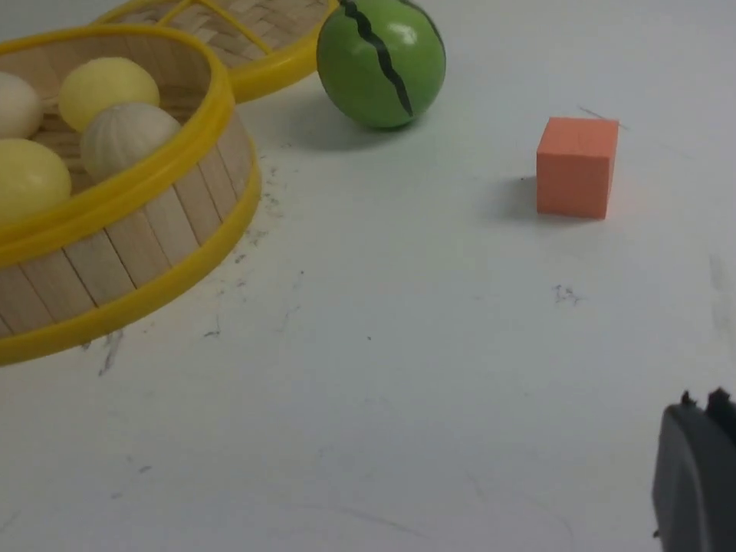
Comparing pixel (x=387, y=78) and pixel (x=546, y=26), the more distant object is pixel (x=546, y=26).
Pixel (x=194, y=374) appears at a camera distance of 0.302 m.
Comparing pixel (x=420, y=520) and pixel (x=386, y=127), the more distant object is pixel (x=386, y=127).
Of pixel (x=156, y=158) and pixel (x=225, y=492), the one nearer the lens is pixel (x=225, y=492).
